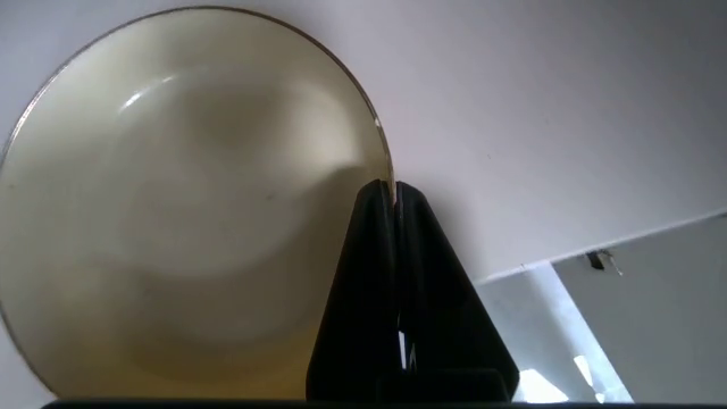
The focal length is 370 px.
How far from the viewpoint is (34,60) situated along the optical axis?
0.214m

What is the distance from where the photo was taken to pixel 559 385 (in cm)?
50.3

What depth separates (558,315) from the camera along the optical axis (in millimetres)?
515

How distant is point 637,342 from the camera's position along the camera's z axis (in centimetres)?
37.7

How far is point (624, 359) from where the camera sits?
0.384 m

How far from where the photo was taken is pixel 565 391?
502 millimetres

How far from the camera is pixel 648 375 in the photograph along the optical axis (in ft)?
1.200

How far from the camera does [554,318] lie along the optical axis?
515 mm
